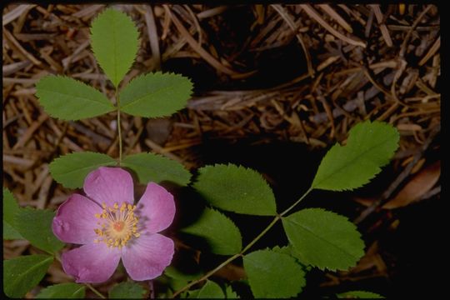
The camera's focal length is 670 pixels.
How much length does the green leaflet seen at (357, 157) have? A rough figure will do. About 2 centimeters.
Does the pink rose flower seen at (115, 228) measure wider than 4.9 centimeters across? No.
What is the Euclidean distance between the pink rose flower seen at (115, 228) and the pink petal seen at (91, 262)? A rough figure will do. About 1 centimeter.
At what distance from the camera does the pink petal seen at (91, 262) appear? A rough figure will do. About 16 centimeters.
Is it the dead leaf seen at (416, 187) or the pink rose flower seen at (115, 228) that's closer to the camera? The pink rose flower.
